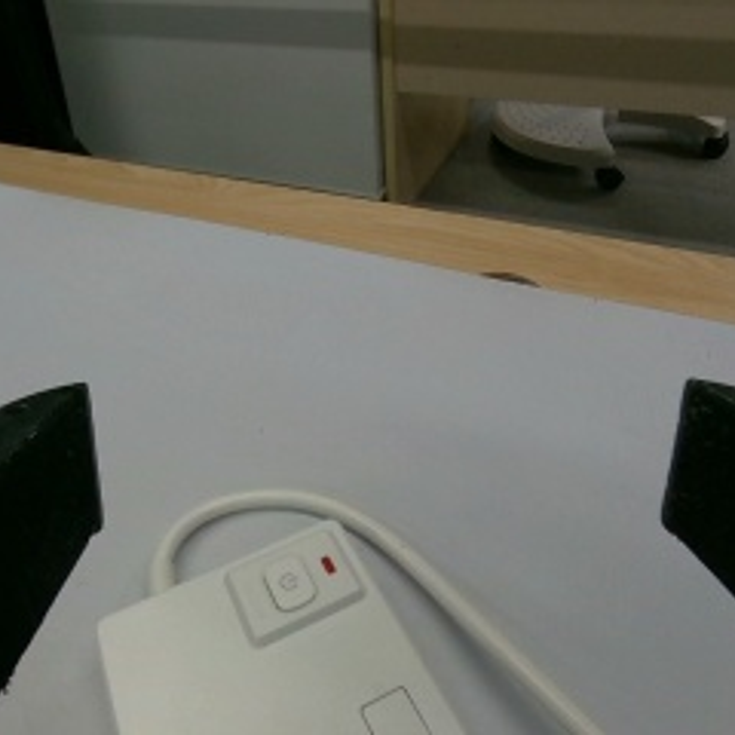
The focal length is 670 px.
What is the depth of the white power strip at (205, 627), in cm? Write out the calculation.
Actual size ~ 9.2 cm
Endpoints: (99, 627), (399, 627)
Size in the image = 399 - 99 = 300 px
Distance from the camera = focal length * actual size / size in the image = 670 * 9.2 / 300 = 20.5 cm
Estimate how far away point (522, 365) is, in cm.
31.0
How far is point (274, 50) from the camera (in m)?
1.375
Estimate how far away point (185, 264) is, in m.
0.402
